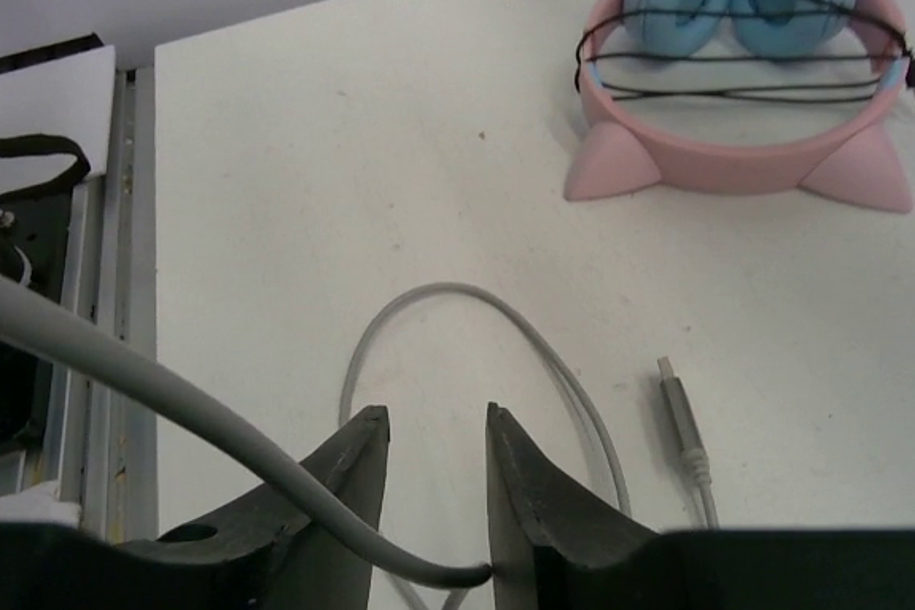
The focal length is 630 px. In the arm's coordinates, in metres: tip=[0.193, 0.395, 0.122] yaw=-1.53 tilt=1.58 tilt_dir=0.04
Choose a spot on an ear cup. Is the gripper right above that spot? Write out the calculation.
Ear cup: at (780, 34)
Spot straight below the gripper: (473, 579)
Error right in the image: about 0.195 m
Error up in the image: about 0.308 m
Image right, in the arm's axes = (cos(yaw), sin(yaw)) = (cos(-1.53), sin(-1.53)) = (0.041, -0.999)
Image up, in the arm's axes = (-sin(yaw), cos(yaw)) = (0.999, 0.041)
Move = error right * image right + error up * image up = 0.195 * (0.041, -0.999) + 0.308 * (0.999, 0.041) = (0.316, -0.182) m
New position = tip + move = (0.193, 0.395) + (0.316, -0.182) = (0.509, 0.213) m
Length of the move = sqrt(0.316^2 + (-0.182)^2) = 0.365 m
Lined up (within 0.02 m)? 0.365 >= 0.02, so no
